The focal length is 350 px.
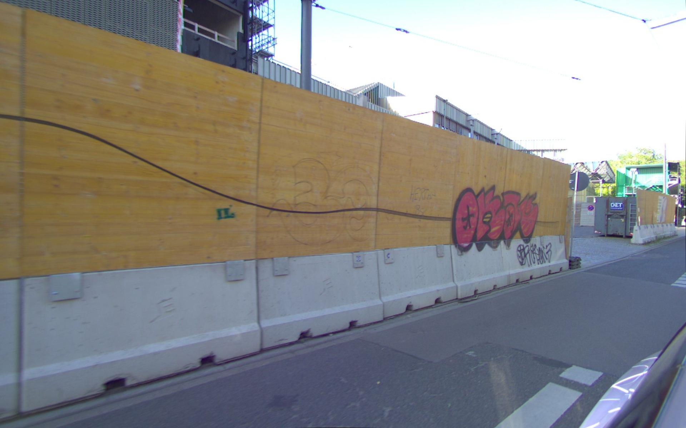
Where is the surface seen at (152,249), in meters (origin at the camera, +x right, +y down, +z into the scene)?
(-1.79, 0.36, 3.41)

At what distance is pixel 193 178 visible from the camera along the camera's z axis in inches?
142

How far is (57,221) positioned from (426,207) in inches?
197

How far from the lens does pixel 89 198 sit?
3076 mm

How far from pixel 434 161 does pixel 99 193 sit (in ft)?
16.1

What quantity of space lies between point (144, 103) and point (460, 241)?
5.55 m

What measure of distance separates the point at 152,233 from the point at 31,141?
115cm

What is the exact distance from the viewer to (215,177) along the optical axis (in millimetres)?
3779

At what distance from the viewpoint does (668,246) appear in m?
17.2

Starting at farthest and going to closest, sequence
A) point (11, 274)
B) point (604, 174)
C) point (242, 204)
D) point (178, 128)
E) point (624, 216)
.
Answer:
point (604, 174)
point (624, 216)
point (242, 204)
point (178, 128)
point (11, 274)

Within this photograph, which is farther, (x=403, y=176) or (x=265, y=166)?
(x=403, y=176)

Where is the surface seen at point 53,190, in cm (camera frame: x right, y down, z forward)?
(-235, -16, 292)

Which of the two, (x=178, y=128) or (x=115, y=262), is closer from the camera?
(x=115, y=262)

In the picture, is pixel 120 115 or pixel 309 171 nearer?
pixel 120 115

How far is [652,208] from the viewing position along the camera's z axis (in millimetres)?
21469

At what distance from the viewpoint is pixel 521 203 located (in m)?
8.50

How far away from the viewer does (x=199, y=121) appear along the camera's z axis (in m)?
3.64

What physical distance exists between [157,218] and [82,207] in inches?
23.7

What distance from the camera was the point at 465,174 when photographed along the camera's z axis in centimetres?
682

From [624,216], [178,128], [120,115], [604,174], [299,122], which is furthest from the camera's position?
[604,174]

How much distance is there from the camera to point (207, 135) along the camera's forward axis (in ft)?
12.2

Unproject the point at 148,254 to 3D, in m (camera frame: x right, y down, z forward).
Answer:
(-1.82, 0.42, 3.41)

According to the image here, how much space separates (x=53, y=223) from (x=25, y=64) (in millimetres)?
1203
